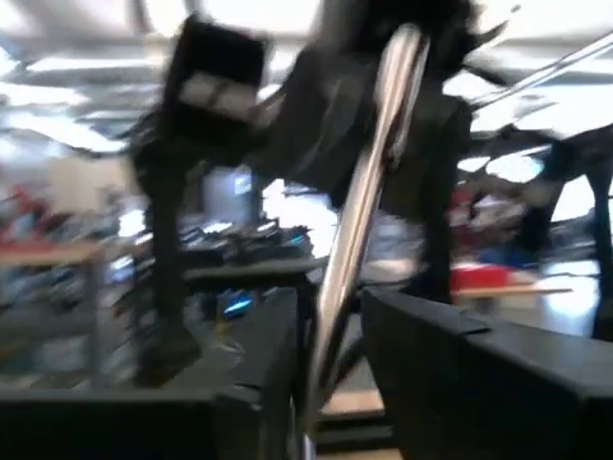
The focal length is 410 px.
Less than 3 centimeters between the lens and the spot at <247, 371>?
No.
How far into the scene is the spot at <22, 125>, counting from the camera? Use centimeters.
385
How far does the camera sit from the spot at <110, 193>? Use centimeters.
205
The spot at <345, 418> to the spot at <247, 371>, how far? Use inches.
23
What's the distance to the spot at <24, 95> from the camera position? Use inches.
152
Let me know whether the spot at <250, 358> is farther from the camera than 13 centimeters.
No.
